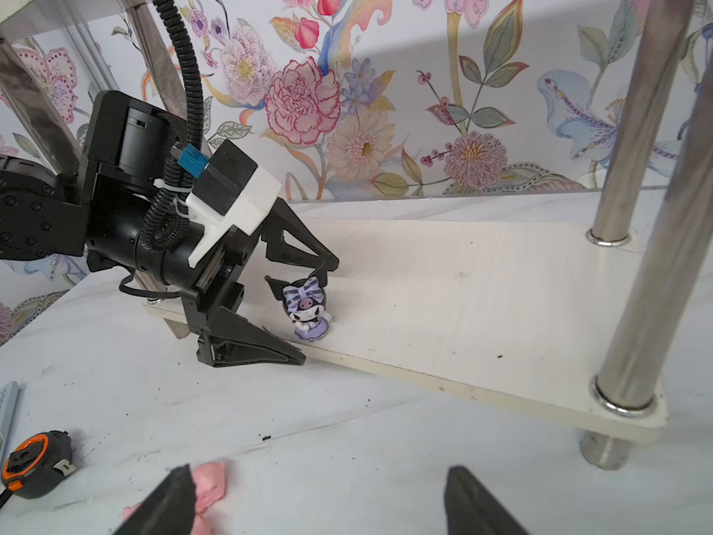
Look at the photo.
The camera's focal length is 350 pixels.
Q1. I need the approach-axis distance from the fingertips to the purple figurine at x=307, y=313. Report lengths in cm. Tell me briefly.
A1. 19.2 cm more.

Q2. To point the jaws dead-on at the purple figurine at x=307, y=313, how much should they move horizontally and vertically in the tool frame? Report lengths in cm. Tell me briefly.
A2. Go 0.4 cm left and 6.6 cm down.

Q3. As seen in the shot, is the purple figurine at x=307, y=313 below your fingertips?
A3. No.

